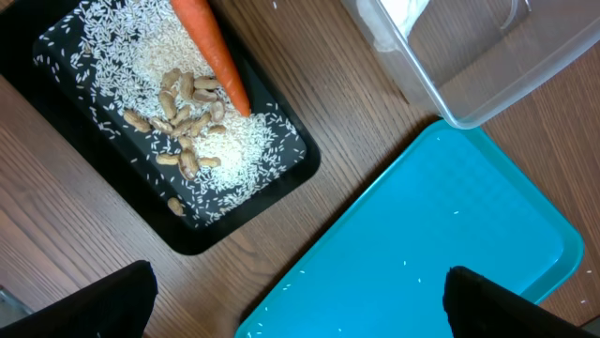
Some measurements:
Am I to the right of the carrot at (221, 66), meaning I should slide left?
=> yes
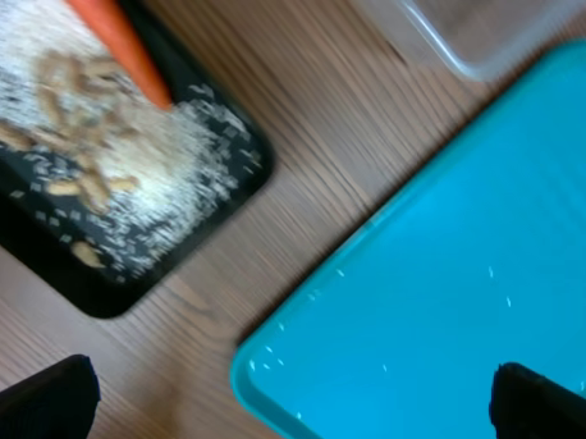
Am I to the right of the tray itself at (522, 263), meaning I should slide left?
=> no
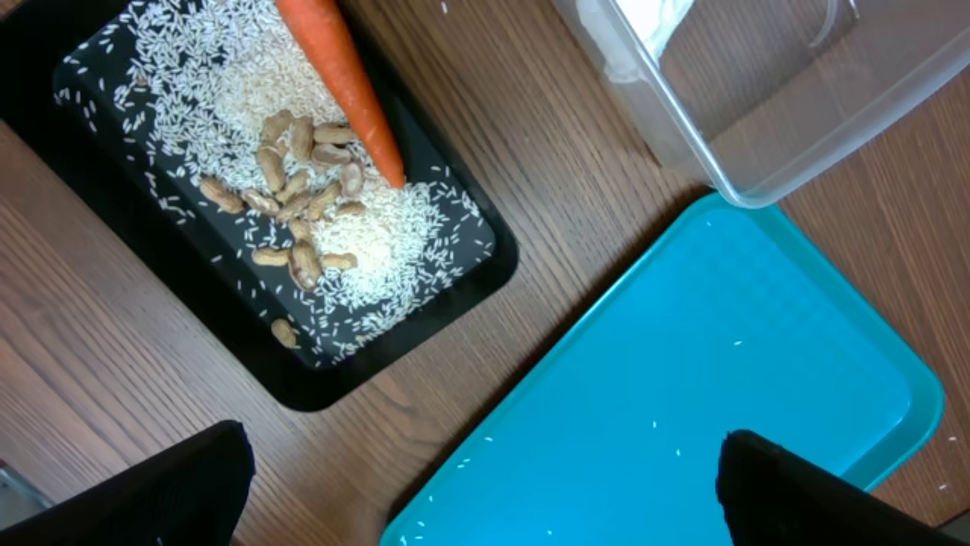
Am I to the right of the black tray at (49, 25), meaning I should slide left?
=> yes
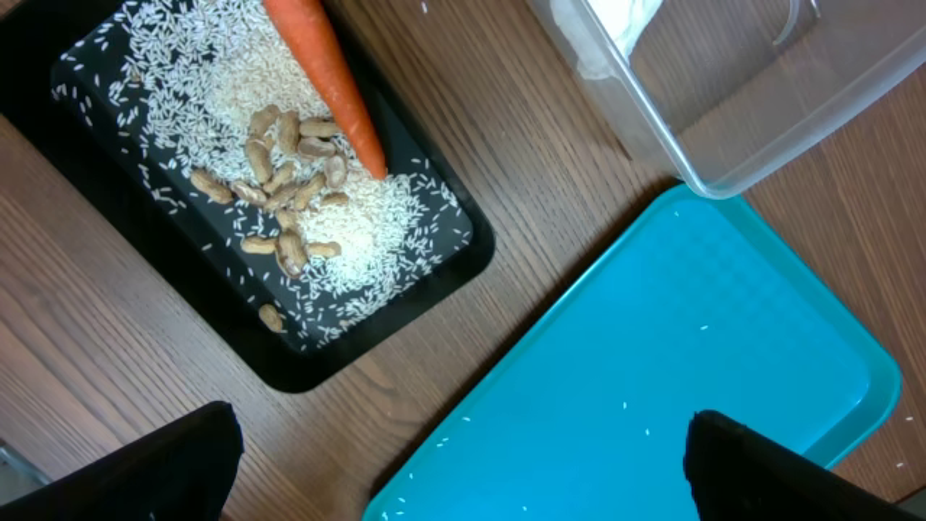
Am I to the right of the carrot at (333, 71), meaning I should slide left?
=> yes
